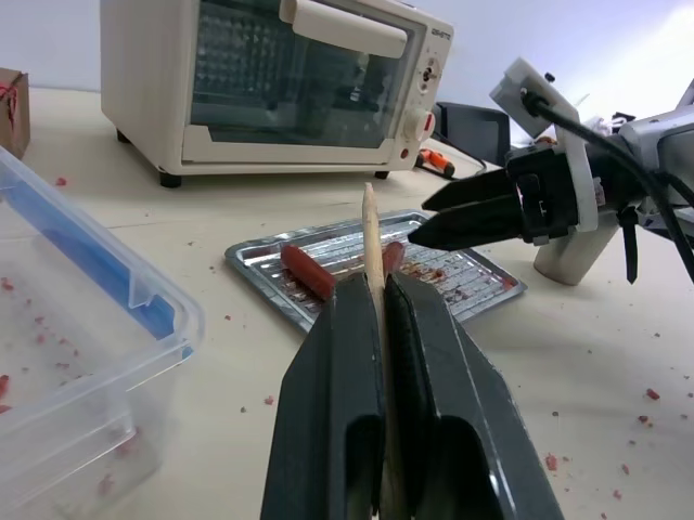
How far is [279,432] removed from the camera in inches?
2.38

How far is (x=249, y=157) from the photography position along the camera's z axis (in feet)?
1.36

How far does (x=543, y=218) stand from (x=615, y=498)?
15.9 cm

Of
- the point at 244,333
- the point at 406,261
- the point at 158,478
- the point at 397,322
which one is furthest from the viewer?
the point at 406,261

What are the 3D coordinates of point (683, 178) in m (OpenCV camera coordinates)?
(0.206, -0.052, 0.255)

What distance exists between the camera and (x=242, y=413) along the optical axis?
19.7cm

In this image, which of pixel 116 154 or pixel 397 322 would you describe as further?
pixel 116 154

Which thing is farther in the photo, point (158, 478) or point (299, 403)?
point (158, 478)

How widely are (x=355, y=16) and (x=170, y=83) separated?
0.17 m

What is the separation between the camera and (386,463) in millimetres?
68

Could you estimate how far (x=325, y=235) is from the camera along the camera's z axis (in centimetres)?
36.1

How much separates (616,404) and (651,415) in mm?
24

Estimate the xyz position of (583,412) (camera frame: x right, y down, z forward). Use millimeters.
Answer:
(146, 91, 257)

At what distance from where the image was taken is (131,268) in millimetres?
172

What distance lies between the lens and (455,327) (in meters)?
0.07

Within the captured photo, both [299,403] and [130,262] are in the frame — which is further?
[130,262]

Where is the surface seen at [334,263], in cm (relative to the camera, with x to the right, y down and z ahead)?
(-0.8, 0.0, 32.6)

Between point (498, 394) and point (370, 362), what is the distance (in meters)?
0.02

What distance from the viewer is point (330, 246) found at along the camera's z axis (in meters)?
0.35

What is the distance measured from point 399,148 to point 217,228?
293mm

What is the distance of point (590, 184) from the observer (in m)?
0.25

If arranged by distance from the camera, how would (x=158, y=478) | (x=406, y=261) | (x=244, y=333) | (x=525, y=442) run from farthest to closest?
(x=406, y=261), (x=244, y=333), (x=158, y=478), (x=525, y=442)

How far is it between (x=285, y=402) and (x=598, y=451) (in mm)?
238
